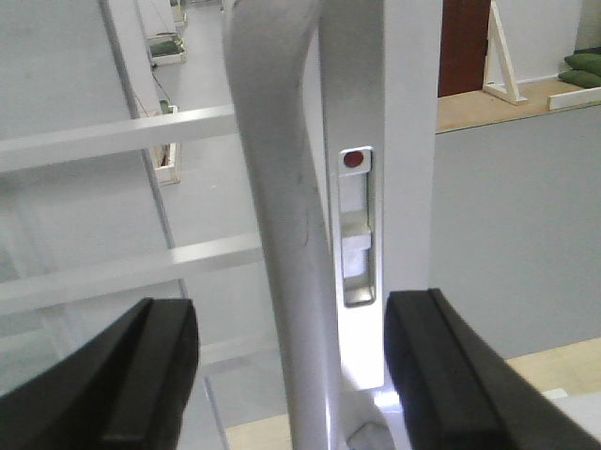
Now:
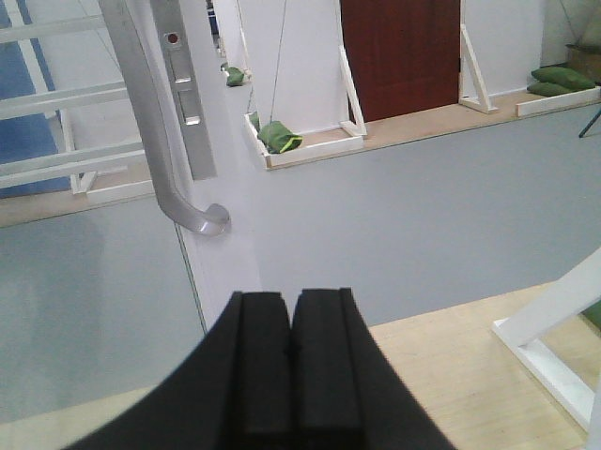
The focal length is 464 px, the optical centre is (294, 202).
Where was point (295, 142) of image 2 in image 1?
hidden
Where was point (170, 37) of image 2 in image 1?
moved
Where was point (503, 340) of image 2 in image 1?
hidden
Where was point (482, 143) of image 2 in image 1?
[510, 142]
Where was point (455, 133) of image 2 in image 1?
[480, 127]
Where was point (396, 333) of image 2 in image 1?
hidden
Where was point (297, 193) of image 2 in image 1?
hidden
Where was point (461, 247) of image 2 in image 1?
[490, 278]
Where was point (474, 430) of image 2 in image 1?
out of view
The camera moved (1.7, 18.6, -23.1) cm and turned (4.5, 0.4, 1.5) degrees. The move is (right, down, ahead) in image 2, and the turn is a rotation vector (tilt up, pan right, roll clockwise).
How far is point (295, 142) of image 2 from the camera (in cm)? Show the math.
Same point in image 1: hidden, so can't triangulate
Depth by eye ≈ 281.7 cm
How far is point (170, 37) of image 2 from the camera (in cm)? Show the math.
Same point in image 1: it moved, so can't triangulate
Depth by eye ≈ 40.8 cm
